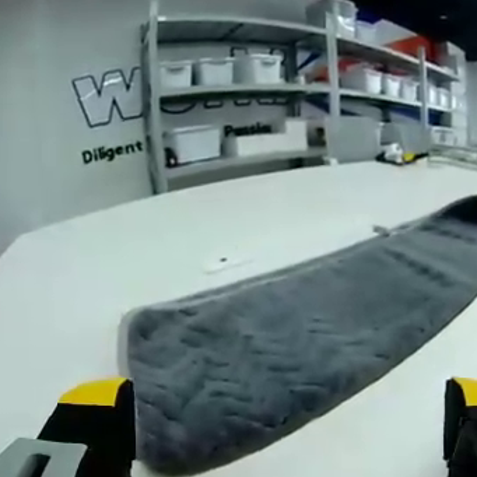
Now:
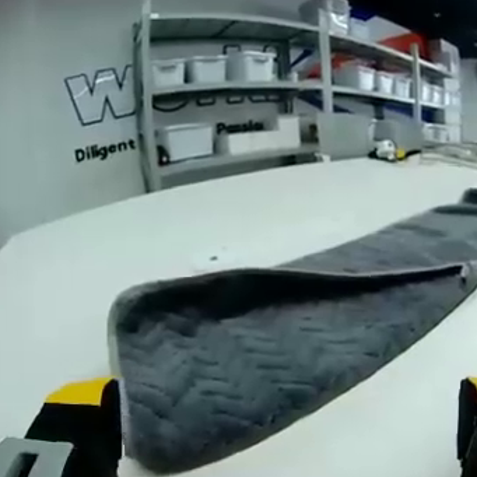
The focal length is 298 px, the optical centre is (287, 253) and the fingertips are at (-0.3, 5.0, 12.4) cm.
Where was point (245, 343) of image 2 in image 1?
[255, 344]
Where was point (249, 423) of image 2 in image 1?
[260, 424]
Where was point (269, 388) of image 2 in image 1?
[279, 389]
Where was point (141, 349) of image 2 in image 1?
[151, 350]
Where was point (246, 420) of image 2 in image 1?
[257, 422]
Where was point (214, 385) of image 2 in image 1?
[224, 386]
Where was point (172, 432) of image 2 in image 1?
[181, 434]
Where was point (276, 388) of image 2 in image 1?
[286, 389]
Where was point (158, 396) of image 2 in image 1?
[169, 397]
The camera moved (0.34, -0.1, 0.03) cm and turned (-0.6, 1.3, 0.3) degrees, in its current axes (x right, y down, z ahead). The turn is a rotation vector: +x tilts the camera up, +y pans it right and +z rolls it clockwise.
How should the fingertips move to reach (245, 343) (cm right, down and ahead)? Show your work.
Match in image 1: (255, 344)
Lens distortion: small
Corrected for the turn = (255, 344) rotated by (0.6, -1.3, -0.3) degrees = (249, 341)
Parallax in x = 249 - 245 = 4 px, too small to triangulate
Estimated depth ≈ 22.1 cm
Right of the camera ≈ -3.2 cm
Down from the camera ≈ 6.9 cm
Offset = (right, down, depth) - fingertips = (-3.2, 6.9, 22.1) - (-0.3, 5.0, 12.4) = (-2.9, 1.9, 9.7) cm
Would the fingertips close on that exact spot? no
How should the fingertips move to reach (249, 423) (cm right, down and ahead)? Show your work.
Match in image 1: (260, 424)
Lens distortion: too large to triangulate
Estimated depth ≈ 15.3 cm
Right of the camera ≈ -2.2 cm
Down from the camera ≈ 9.9 cm
Offset = (right, down, depth) - fingertips = (-2.2, 9.9, 15.3) - (-0.3, 5.0, 12.4) = (-1.9, 4.9, 2.9) cm
Would the fingertips close on that exact spot? no
